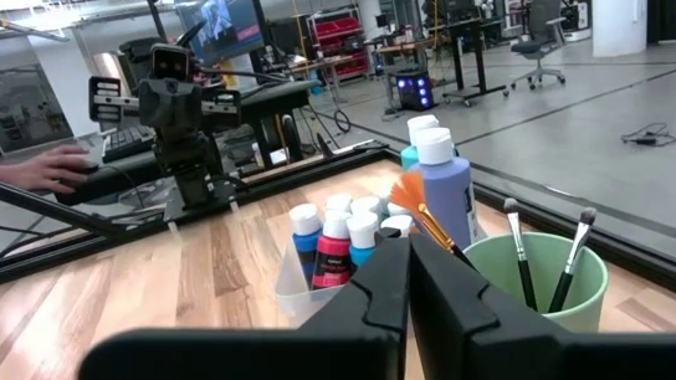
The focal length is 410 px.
1. What's the physical length of the red bottle @ [333, 258]? In cm, please. A rough figure will do.
7
2. Would you mind estimating how wide the red bottle @ [333, 258] is? In cm, please. A rough figure will do.
3
3. Estimate, in the real 3D scene, the distance from the blue bottle @ [443, 169] to the red bottle @ [333, 258]. In cm, please. A rough figure will do.
13
4. what depth is the red bottle @ [333, 258] at
In cm, please. A rough figure will do.
36
